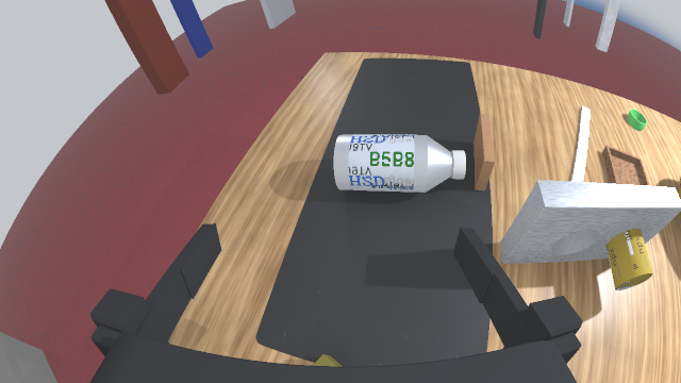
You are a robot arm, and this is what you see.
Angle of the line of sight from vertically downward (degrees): 38
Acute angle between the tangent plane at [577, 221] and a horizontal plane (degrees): 90
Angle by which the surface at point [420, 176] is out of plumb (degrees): 24
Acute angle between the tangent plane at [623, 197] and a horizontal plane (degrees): 0
